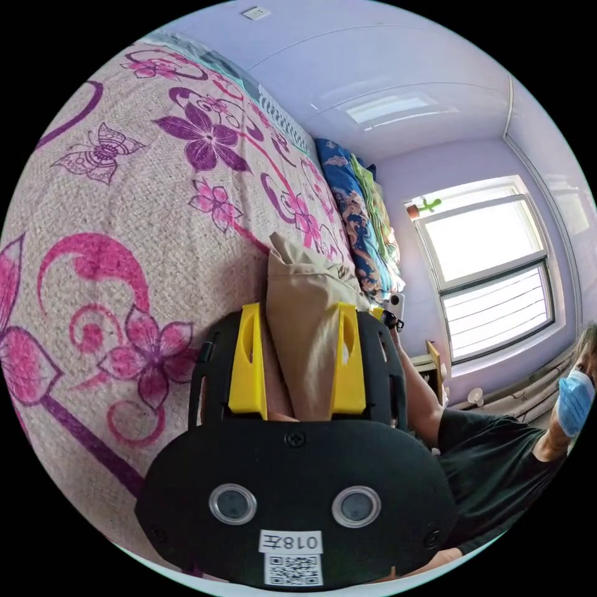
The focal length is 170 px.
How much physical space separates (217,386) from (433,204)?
182.7cm

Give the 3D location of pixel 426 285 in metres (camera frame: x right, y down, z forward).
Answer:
(0.974, -0.141, 1.147)

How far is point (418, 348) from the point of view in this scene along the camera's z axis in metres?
1.174

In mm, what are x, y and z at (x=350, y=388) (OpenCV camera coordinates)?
(21, 36, 68)

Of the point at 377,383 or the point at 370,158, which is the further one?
the point at 370,158

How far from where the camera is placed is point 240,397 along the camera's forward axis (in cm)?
6.5

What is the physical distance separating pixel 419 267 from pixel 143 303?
152.0 centimetres

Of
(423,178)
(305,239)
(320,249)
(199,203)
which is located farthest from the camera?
(423,178)

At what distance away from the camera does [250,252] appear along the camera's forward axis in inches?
7.04

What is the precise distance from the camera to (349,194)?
78.9cm

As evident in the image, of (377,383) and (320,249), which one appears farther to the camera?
(320,249)

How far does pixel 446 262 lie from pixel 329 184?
1114 mm

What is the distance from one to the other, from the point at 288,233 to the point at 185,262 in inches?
7.70

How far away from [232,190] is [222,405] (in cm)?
21.7

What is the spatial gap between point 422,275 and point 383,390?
1.447 m

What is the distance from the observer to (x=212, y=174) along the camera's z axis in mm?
151

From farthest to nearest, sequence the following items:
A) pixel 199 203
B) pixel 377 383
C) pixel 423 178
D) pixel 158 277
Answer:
pixel 423 178, pixel 199 203, pixel 158 277, pixel 377 383

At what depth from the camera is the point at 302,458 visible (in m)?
0.041

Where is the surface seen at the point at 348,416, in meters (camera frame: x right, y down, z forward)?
(0.019, 0.045, 0.060)

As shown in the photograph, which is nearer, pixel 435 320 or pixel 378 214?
pixel 378 214

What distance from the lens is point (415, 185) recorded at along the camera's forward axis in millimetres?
1125

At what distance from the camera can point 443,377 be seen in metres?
0.787

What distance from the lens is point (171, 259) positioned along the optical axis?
10.3 cm
